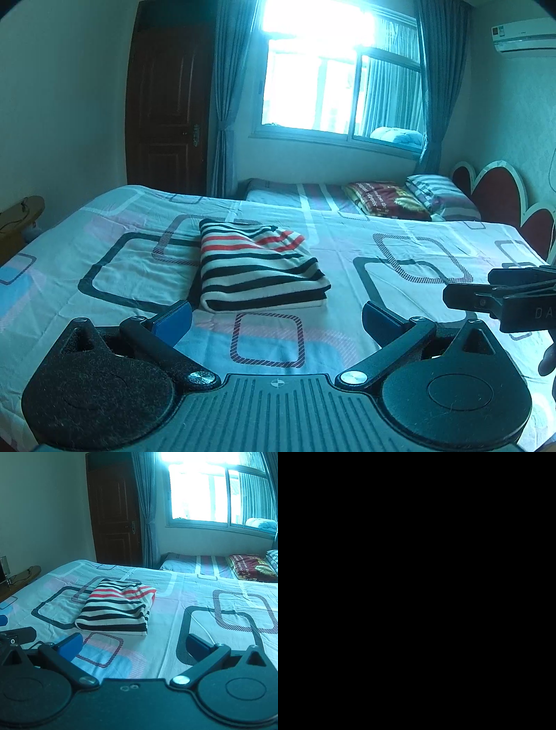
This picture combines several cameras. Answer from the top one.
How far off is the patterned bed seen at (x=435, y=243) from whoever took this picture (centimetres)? 72.8
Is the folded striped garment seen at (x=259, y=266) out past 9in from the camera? yes
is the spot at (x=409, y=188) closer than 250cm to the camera yes
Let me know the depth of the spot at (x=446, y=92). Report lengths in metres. 1.730
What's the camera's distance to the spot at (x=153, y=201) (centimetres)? 73.7
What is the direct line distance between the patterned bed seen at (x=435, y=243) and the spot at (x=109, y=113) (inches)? 94.8
